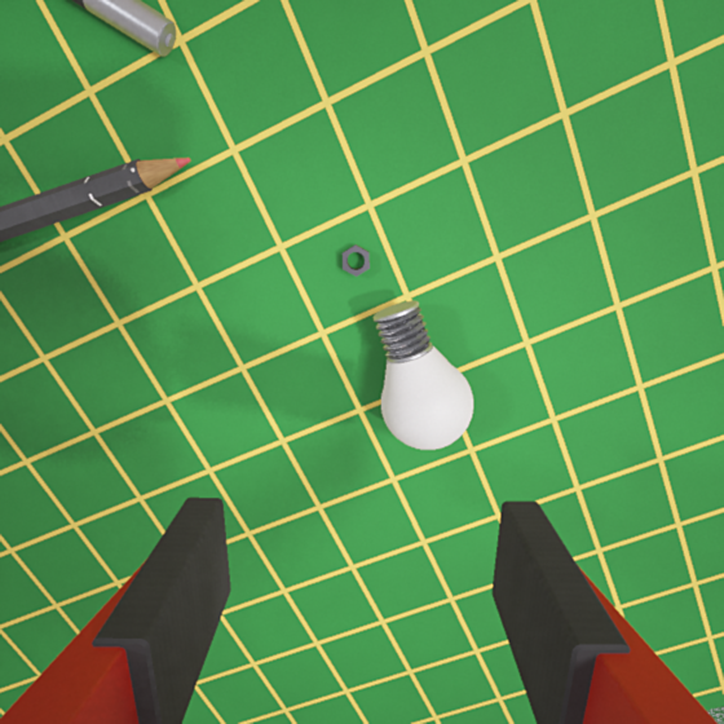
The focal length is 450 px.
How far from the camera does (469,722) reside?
0.239m

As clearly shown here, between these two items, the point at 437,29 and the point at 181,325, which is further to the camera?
the point at 181,325

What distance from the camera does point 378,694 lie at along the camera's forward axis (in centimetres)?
23.4

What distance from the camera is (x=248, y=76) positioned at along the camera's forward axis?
149mm

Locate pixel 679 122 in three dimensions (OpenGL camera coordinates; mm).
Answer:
(106, 80, -151)

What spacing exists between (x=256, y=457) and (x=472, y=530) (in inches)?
3.98

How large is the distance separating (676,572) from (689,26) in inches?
8.52

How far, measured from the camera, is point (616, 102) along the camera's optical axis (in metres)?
0.149

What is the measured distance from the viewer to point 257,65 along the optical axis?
0.485 ft

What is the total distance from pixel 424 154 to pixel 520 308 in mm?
66

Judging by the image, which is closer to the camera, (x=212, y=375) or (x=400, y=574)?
(x=212, y=375)

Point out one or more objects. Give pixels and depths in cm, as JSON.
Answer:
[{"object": "pencil", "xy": [84, 195], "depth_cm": 15.2}, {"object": "nut", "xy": [360, 269], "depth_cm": 16.2}, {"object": "bulb", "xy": [420, 383], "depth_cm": 15.1}]

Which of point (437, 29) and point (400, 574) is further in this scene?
point (400, 574)

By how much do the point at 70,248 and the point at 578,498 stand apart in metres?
0.228

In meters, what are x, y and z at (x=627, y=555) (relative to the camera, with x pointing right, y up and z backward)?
(0.121, -0.088, -0.205)

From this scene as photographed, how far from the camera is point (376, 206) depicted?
161mm

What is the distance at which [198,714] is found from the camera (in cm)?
24.1

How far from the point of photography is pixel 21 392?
0.185m
